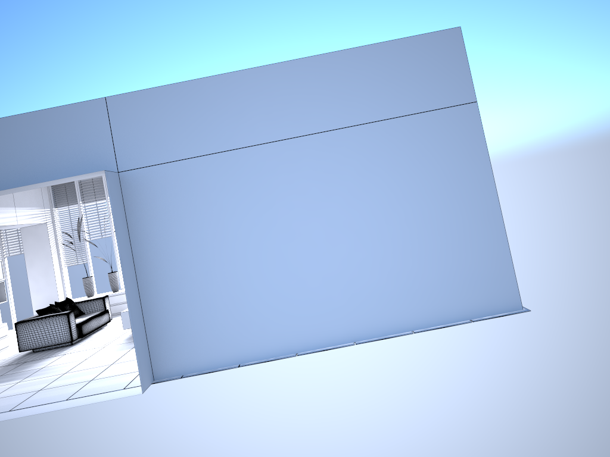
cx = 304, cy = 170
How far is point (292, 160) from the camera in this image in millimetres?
5583

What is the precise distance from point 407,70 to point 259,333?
319 centimetres

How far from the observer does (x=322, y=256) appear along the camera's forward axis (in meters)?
5.51

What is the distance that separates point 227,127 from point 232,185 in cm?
63

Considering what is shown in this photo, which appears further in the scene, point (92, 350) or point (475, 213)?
point (92, 350)

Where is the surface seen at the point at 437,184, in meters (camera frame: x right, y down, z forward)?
(1.40, 0.15, 5.53)

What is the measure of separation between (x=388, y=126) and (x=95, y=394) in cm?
413

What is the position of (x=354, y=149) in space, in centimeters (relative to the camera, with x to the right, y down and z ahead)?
(52, -22, 558)

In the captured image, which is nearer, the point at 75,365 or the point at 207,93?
the point at 207,93

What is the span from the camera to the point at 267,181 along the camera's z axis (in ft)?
18.3

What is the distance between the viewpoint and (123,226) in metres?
5.45

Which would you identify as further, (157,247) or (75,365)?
(75,365)

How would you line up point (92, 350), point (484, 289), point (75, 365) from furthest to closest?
point (92, 350), point (75, 365), point (484, 289)

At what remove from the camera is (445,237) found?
5492 mm

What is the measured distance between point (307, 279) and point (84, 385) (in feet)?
9.14

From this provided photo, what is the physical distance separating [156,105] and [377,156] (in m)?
2.43

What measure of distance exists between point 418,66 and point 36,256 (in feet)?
31.9

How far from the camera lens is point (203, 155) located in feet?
18.4

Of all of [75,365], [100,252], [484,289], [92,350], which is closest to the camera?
[484,289]

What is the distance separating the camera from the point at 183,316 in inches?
217

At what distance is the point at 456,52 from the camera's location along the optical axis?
5.62 metres

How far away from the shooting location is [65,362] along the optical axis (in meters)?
7.26

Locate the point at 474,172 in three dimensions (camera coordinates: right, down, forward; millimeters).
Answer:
(1785, 28, 5531)
